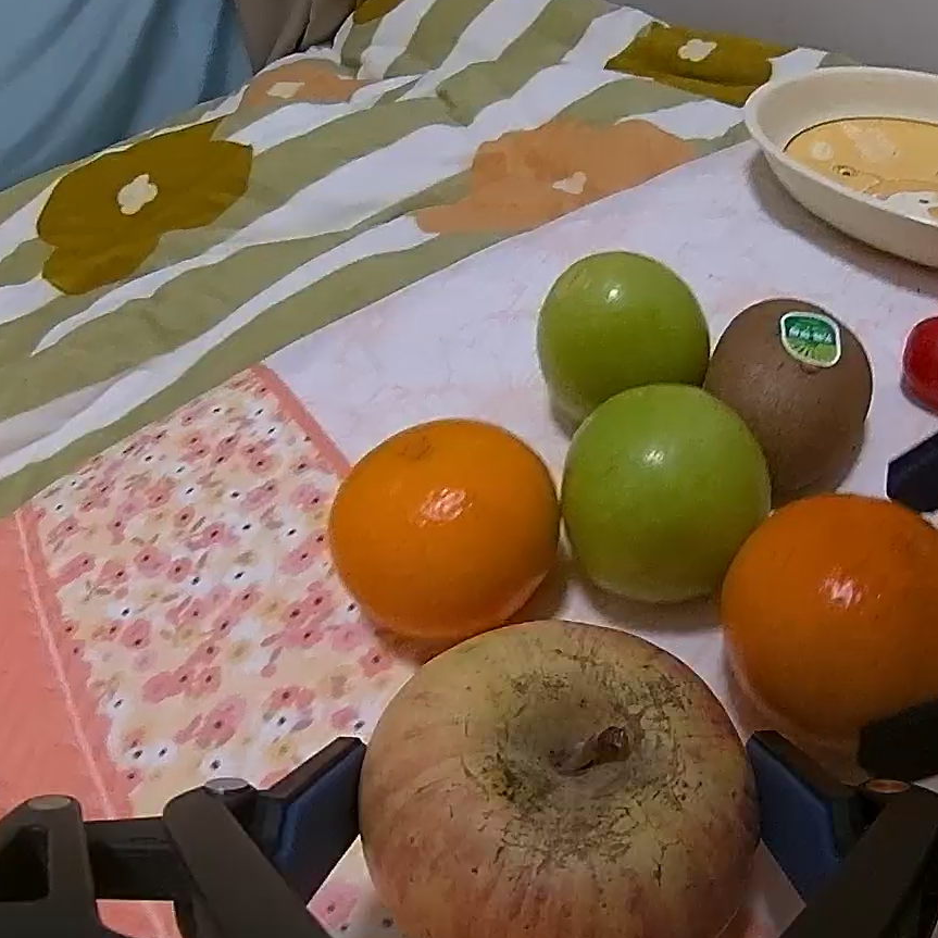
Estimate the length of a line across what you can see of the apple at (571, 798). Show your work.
True size: about 6.6 cm
Edge pixels: (359, 798), (755, 798)
Size in pixels = 755 - 359 = 396 px
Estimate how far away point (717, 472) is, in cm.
18.2
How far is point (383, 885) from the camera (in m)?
0.13
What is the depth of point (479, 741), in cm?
12.6
